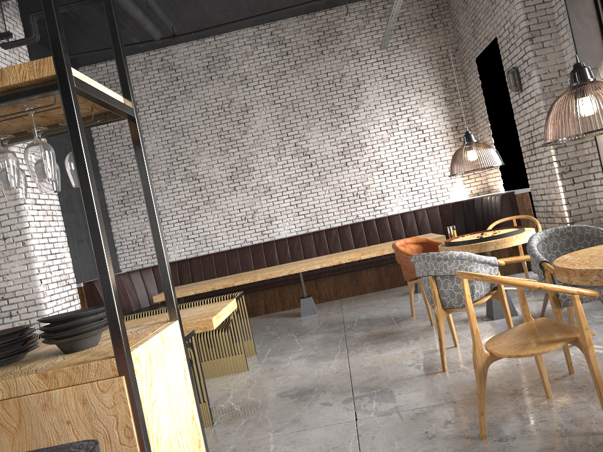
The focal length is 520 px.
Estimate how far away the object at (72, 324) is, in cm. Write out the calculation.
Edge pixels: (40, 330), (105, 315)
Physical size ≈ 25.8 cm
Size in the image = √((105 − 40)² + (330 − 315)²) = 67 px
Depth = focal length × physical size / size in the image = 520 × 25.8 / 67 = 200.2 cm
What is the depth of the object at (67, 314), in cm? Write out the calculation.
Edge pixels: (40, 322), (104, 308)
Physical size ≈ 25.5 cm
Size in the image = √((104 − 40)² + (322 − 308)²) = 66 px
Depth = focal length × physical size / size in the image = 520 × 25.5 / 66 = 200.9 cm
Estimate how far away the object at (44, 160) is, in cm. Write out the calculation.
Edge pixels: (36, 127), (59, 192)
Physical size ≈ 28.3 cm
Size in the image = √((59 − 36)² + (192 − 127)²) = 69 px
Depth = focal length × physical size / size in the image = 520 × 28.3 / 69 = 213.3 cm
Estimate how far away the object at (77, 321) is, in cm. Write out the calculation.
Edge pixels: (42, 330), (106, 315)
Physical size ≈ 25.3 cm
Size in the image = √((106 − 42)² + (330 − 315)²) = 66 px
Depth = focal length × physical size / size in the image = 520 × 25.3 / 66 = 199.3 cm
